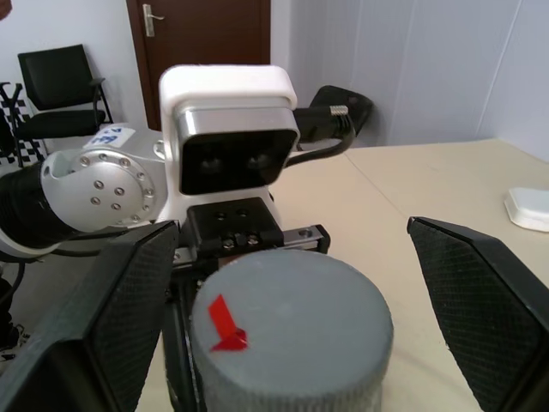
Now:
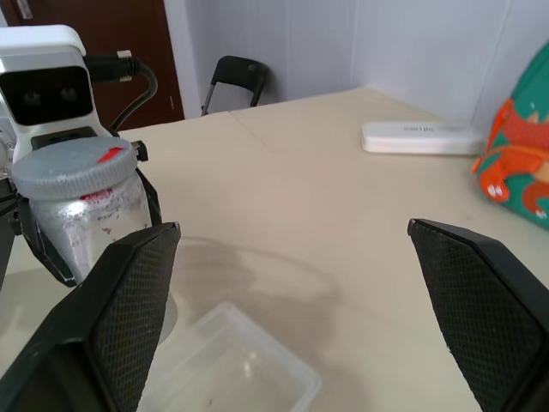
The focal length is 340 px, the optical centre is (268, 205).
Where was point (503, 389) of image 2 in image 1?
on the gripper
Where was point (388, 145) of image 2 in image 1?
[548, 222]
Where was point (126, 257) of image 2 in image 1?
on the gripper
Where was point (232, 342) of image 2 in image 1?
out of view
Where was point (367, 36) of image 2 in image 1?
[510, 82]
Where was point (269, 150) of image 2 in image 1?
[392, 205]
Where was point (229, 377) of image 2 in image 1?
out of view
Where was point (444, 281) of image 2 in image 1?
on the gripper
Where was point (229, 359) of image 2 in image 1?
out of view
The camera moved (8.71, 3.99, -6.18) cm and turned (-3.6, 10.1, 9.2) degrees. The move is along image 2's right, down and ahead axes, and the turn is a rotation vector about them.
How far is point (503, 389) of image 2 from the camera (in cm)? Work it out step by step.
Same point in image 1: it moves with the camera, so can't triangulate
Depth ≈ 6.2 cm
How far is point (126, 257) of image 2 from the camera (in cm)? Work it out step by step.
Same point in image 1: it moves with the camera, so can't triangulate
Depth ≈ 7.0 cm
